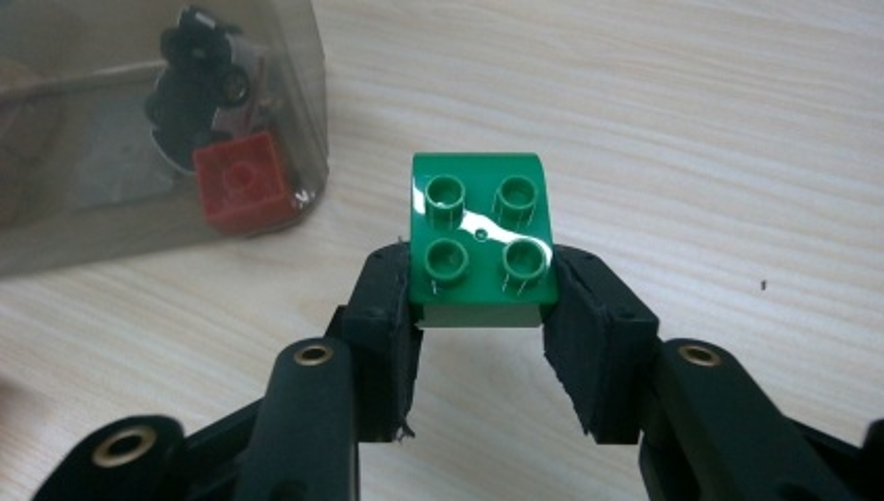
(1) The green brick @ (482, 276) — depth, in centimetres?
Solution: 9.3 centimetres
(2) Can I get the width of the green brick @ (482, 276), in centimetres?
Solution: 2.9 centimetres
